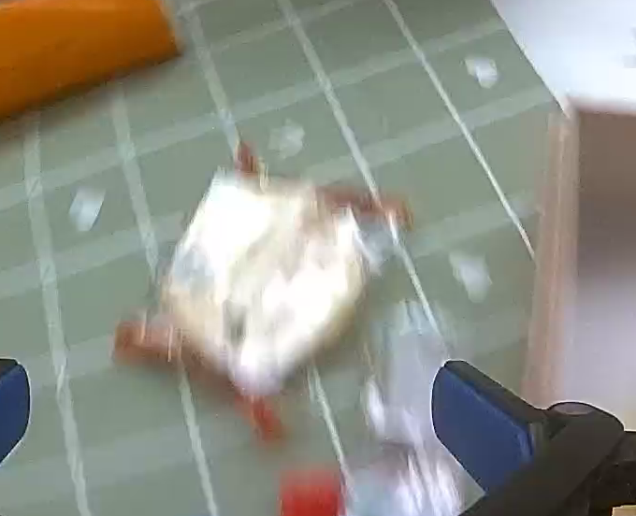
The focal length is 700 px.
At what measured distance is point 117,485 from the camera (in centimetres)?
24.4

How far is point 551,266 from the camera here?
8.27 inches

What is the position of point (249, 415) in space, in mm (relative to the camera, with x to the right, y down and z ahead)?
(-24, 58, 253)

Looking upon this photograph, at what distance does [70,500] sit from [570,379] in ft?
0.62

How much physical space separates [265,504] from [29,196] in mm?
182

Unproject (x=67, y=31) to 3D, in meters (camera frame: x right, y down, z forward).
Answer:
(-0.120, -0.109, 0.310)

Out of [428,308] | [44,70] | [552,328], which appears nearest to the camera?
[552,328]

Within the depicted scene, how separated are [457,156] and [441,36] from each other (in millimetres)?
72

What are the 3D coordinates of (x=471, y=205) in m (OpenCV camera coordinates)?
(0.064, -0.021, 0.284)

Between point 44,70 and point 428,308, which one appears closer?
point 428,308

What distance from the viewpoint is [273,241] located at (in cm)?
26.4

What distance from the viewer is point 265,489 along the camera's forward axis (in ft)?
0.78

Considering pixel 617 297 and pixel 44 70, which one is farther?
pixel 44 70

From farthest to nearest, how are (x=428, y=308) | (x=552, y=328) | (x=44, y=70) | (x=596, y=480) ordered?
(x=44, y=70) → (x=428, y=308) → (x=552, y=328) → (x=596, y=480)

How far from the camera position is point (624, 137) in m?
0.22

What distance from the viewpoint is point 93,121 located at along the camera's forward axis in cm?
32.8

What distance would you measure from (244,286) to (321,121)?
9.6 cm

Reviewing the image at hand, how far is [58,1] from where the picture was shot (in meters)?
0.30

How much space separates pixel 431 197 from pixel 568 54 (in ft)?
0.35

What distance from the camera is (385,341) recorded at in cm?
26.1

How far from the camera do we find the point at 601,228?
0.852ft

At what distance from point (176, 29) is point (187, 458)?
22.4 cm

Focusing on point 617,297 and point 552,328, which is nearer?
point 552,328
